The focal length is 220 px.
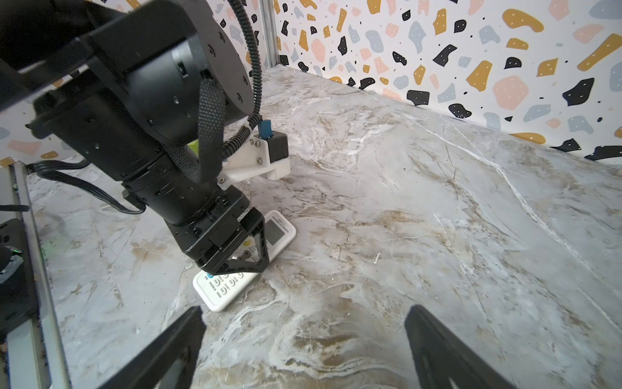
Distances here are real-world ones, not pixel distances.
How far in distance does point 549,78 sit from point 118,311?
2.472ft

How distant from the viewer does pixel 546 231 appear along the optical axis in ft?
0.972

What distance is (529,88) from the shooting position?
421mm

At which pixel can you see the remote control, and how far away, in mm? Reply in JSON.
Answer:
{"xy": [215, 291], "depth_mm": 256}

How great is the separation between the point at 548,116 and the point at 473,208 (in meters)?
0.285

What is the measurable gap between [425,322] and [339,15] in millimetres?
705

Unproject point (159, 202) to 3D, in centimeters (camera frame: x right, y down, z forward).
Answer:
(-11.4, 0.8, 17.0)

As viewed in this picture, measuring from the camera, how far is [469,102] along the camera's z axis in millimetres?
497

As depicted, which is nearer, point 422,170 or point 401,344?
point 401,344

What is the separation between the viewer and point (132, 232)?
334mm

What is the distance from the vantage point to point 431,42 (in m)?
0.485

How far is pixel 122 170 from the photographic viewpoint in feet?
0.491

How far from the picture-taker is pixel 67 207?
378 mm

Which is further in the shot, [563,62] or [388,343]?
[563,62]

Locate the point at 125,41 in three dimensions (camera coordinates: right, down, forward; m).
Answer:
(-0.087, -0.068, 0.106)

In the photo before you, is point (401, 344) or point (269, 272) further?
point (269, 272)

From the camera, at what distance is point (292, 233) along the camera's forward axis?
0.305 meters

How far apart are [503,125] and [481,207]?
271 millimetres
